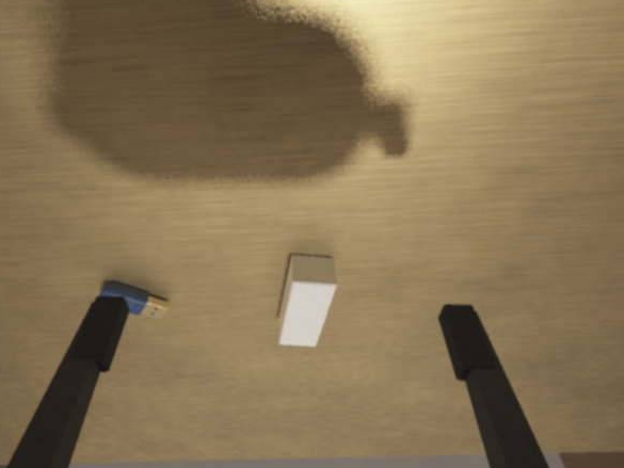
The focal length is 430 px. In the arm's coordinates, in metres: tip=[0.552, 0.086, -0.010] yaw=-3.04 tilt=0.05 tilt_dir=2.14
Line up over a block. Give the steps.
Block: pixel (306, 300)
Spot straight below the gripper: (283, 160)
Gap right in the image ≈ 0.012 m
Gap up in the image ≈ -0.071 m
Image right, in the arm's axes = (cos(yaw), sin(yaw)) = (cos(-3.04), sin(-3.04)) = (-0.995, -0.101)
Image up, in the arm's axes = (-sin(yaw), cos(yaw)) = (0.101, -0.995)
Move = gap right × image right + gap up × image up = 0.012 × (-0.995, -0.101) + (-0.071) × (0.101, -0.995) = (-0.019, 0.069) m
New position = tip + move = (0.552, 0.086) + (-0.019, 0.069) = (0.533, 0.155) m
Distance to move = √((-0.019)² + 0.069²) = 0.072 m
Lined up already (within 0.02 m)? 0.072 ≥ 0.02, so no
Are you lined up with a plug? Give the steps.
Plug: pixel (136, 300)
Spot straight below the gripper: (283, 160)
Gap right in the image ≈ -0.078 m
Gap up in the image ≈ -0.086 m
Image right, in the arm's axes = (cos(yaw), sin(yaw)) = (cos(-3.04), sin(-3.04)) = (-0.995, -0.101)
Image up, in the arm's axes = (-sin(yaw), cos(yaw)) = (0.101, -0.995)
Move = gap right × image right + gap up × image up = -0.078 × (-0.995, -0.101) + (-0.086) × (0.101, -0.995) = (0.069, 0.093) m
New position = tip + move = (0.552, 0.086) + (0.069, 0.093) = (0.621, 0.179) m
Distance to move = √(0.069² + 0.093²) = 0.116 m
Lined up (within 0.02 m)? 0.116 ≥ 0.02, so no
